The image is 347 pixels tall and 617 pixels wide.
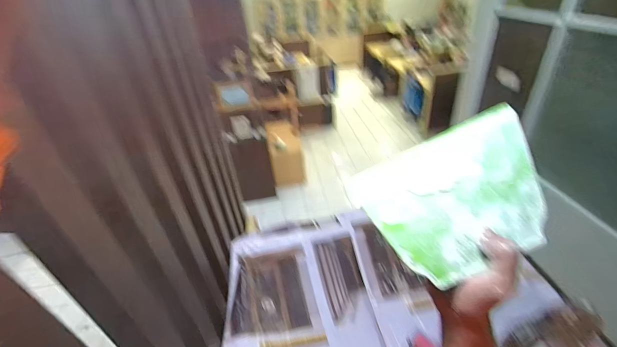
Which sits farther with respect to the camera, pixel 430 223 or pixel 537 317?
pixel 537 317

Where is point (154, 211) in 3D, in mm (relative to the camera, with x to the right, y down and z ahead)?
(-524, 129, 1010)

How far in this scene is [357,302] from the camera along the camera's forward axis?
192.2 cm

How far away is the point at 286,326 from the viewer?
1.870m

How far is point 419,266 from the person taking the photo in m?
0.288

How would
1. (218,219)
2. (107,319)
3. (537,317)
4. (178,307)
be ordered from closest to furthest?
(537,317) < (107,319) < (178,307) < (218,219)

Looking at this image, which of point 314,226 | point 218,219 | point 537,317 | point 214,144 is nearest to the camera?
point 537,317

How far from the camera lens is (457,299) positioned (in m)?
0.291

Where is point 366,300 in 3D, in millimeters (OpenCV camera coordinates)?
(375, 823, 1924)

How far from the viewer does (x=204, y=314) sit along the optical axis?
4.407 feet

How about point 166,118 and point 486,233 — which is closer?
point 486,233

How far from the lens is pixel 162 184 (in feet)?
3.623

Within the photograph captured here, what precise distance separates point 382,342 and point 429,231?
1.775 metres

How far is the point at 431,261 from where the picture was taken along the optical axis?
28.7 cm

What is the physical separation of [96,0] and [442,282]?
1142 mm

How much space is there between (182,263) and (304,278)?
1023mm

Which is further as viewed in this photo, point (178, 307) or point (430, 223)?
point (178, 307)

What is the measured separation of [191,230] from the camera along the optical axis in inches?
51.62

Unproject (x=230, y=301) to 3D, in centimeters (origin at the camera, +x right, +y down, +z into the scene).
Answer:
(-45.8, 75.1, 173.5)

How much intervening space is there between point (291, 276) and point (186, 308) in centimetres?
93.4

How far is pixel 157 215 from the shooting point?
1022mm

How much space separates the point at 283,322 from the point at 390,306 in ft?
2.231

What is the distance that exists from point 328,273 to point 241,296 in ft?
1.955
